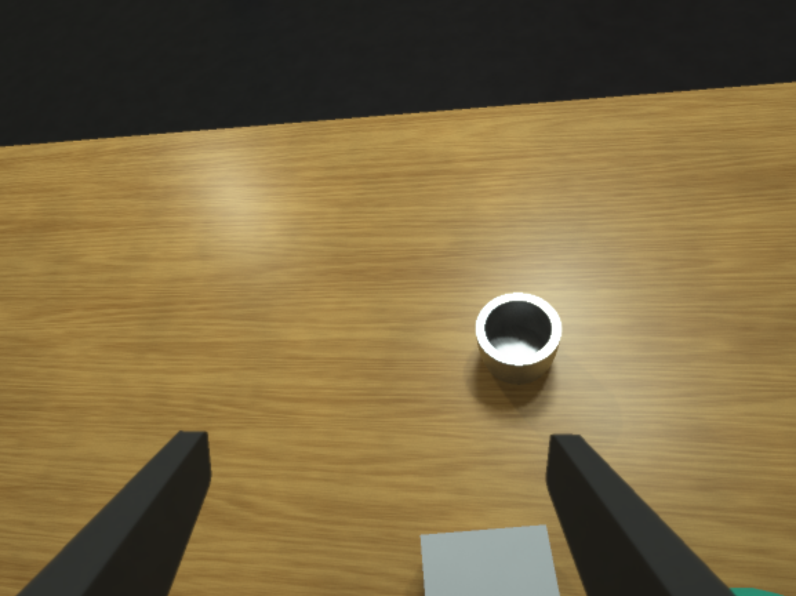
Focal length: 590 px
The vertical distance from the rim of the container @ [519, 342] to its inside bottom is 2.2 cm.
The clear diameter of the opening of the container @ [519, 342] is 3.0 cm.
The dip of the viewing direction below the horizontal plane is 55 degrees.
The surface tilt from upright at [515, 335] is 90 degrees.
